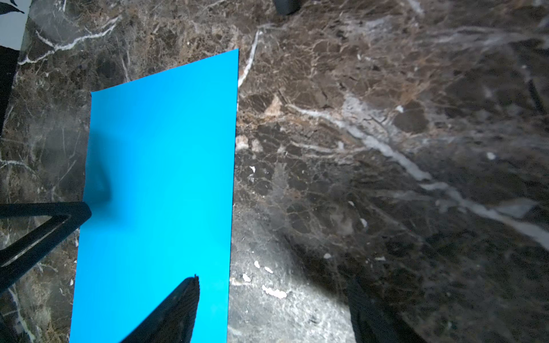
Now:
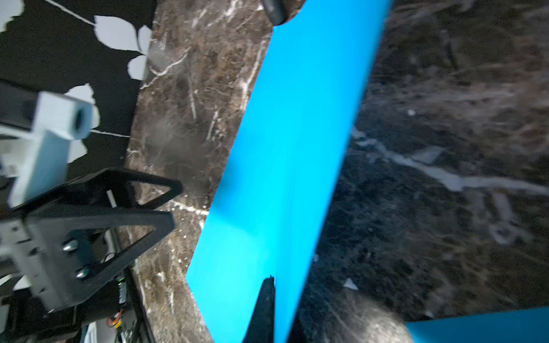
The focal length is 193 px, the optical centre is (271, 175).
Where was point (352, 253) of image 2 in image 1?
[427, 324]
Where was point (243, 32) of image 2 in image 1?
[223, 14]
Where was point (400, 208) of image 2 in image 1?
[486, 269]
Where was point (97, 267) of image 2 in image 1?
moved
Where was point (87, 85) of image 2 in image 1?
out of view
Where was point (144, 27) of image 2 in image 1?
out of view
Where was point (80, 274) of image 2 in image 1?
out of view
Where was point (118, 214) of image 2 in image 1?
moved
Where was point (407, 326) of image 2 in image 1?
out of view
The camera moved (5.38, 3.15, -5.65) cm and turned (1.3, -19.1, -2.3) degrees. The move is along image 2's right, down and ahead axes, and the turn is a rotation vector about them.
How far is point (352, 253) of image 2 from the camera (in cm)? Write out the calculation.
Match in image 1: (427, 324)
Lens distortion: small, but non-square pixels can throw off triangulation
Depth by eye ≈ 12.3 cm
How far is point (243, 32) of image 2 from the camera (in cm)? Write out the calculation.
Match in image 1: (223, 14)
Lens distortion: small, but non-square pixels can throw off triangulation
Depth by eye ≈ 22.7 cm
